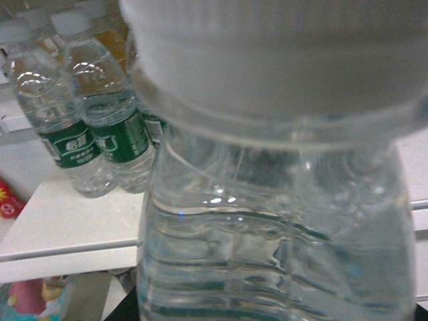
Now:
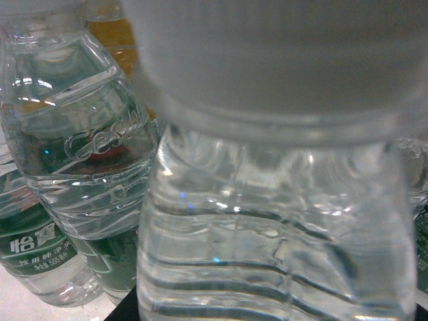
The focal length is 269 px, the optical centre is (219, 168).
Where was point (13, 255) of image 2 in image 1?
[66, 153]
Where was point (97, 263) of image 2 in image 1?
[110, 143]
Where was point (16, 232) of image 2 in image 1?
[69, 137]
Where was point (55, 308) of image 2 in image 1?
[87, 199]
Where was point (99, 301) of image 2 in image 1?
[112, 192]
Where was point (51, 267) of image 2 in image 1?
[85, 161]
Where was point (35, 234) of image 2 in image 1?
[77, 139]
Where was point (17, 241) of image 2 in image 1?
[69, 142]
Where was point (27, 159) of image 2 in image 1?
[77, 91]
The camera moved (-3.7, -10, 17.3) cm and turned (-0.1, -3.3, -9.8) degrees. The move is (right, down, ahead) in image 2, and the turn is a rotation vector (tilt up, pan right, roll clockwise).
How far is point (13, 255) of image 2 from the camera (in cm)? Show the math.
In image 1: (66, 153)
Lens distortion: small
With the camera's turn undone = (66, 153) rotated by (0.1, 3.3, 9.8) degrees = (90, 129)
Shift in y = 129 - 255 = -126 px
Pixels from centre = 129 - 168 = -39 px
Depth = (focal length * move down - pixels from centre * move ahead) / shift = (269 * (-10) - (-39) * 17.3) / (-126) = (-2690 - (-674.7)) / (-126) = -2015.3 / (-126) = 16.0 cm
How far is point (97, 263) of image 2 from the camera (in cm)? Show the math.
In image 1: (110, 143)
Lens distortion: small
With the camera's turn undone = (110, 143) rotated by (0.1, 3.3, 9.8) degrees = (133, 127)
Shift in y = 127 - 263 = -136 px
Pixels from centre = 127 - 168 = -41 px
Depth = (focal length * move down - pixels from centre * move ahead) / shift = (269 * (-10) - (-41) * 17.3) / (-136) = (-2690 - (-709.3)) / (-136) = -1980.7 / (-136) = 14.6 cm
